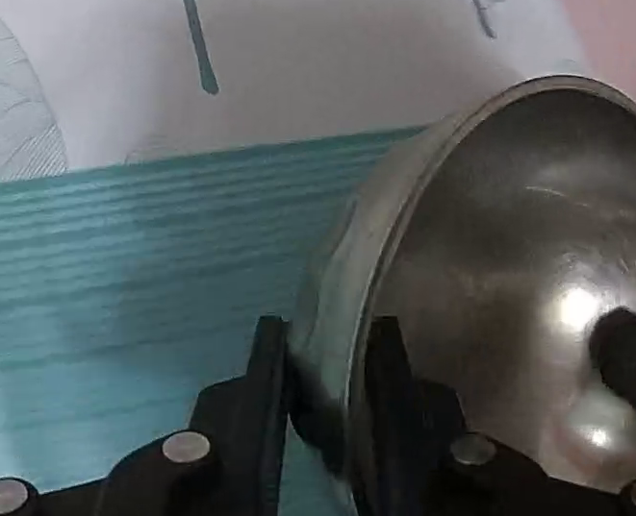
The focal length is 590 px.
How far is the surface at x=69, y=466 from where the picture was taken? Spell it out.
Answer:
Fourteen centimetres.
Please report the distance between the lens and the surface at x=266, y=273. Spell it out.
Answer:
Seventeen centimetres.
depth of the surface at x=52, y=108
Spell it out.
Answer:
Sixteen centimetres.
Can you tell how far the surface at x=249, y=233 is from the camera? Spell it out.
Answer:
Seventeen centimetres.
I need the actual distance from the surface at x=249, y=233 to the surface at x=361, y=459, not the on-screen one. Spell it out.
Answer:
Nine centimetres.
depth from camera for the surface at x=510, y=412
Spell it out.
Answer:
Fourteen centimetres.
